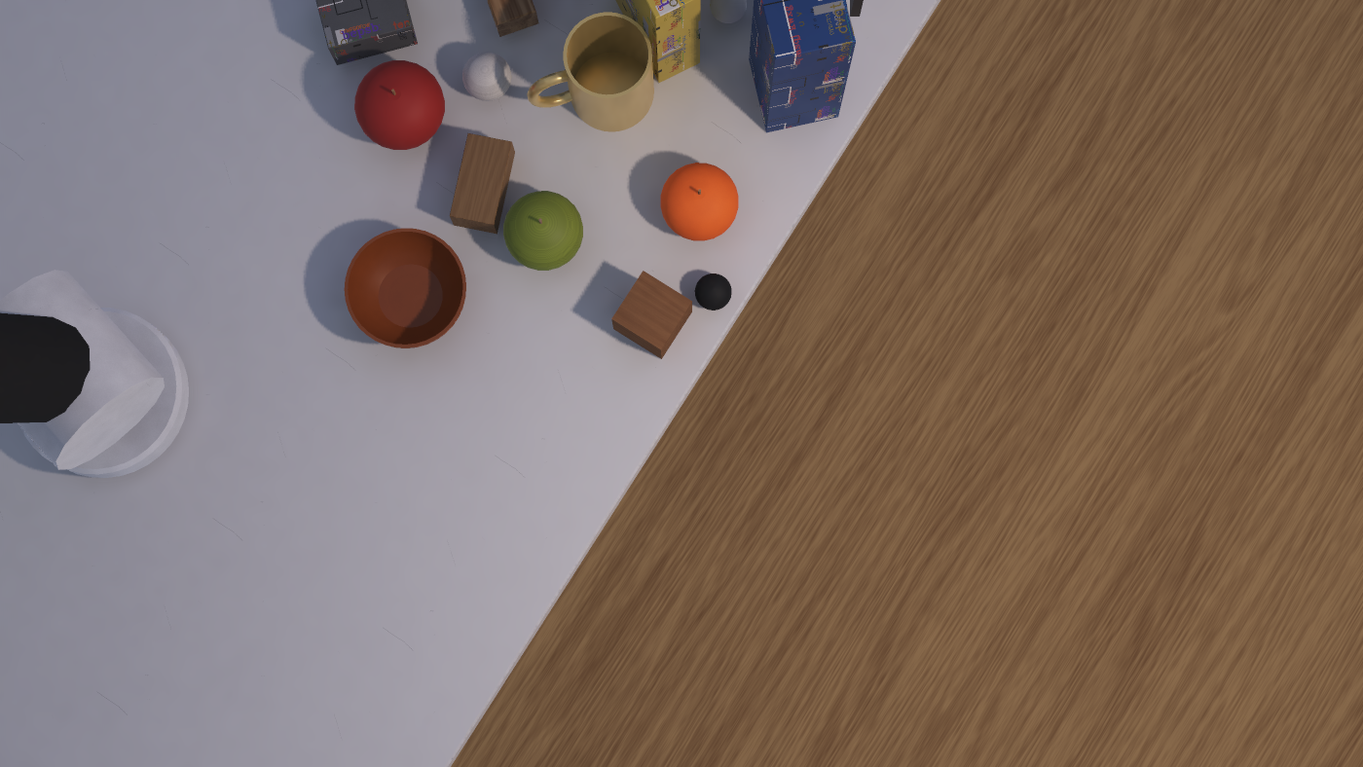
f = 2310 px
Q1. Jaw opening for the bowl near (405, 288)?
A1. I'd put it at 10 cm.

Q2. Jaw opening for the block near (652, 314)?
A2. I'd put it at 5 cm.

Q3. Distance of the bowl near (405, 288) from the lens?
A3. It's about 201 cm away.

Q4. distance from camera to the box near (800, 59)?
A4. Its depth is about 183 cm.

